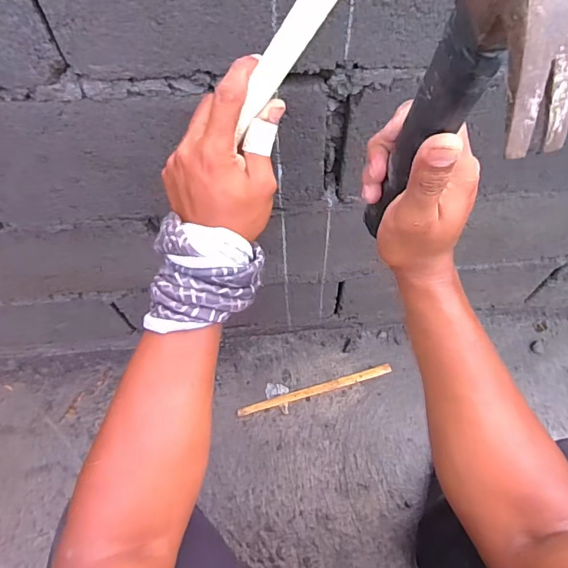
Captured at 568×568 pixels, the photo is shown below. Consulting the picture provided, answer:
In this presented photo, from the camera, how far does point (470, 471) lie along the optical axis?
36.2cm

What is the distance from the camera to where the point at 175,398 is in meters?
0.364

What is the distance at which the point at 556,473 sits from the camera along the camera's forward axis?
0.351 m

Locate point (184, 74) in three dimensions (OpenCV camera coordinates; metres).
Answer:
(-0.089, -0.188, 0.414)

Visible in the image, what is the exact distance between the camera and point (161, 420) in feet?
1.166

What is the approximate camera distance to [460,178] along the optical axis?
294 millimetres

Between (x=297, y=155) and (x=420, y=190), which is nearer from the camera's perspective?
(x=420, y=190)

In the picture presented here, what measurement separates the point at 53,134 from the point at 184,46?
0.172 metres

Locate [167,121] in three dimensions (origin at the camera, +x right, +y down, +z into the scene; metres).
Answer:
(-0.115, -0.161, 0.457)

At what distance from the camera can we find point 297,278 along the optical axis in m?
0.788

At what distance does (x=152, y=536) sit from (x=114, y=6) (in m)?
0.399

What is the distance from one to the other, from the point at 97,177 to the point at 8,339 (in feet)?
1.918

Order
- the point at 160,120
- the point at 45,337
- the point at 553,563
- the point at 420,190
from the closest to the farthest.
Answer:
the point at 420,190 → the point at 553,563 → the point at 160,120 → the point at 45,337

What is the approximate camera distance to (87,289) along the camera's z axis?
2.537ft

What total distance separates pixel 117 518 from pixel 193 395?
0.324 ft

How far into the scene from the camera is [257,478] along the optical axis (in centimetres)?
89.6

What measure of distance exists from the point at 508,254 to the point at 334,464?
1.708 feet

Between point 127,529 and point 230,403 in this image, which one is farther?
point 230,403

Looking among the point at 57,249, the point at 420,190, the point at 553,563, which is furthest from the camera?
the point at 57,249

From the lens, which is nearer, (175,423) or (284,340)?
(175,423)

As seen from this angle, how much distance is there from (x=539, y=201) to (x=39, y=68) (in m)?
0.618

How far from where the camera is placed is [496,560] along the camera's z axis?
0.351m

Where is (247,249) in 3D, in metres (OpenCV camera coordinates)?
(-0.030, -0.029, 0.378)
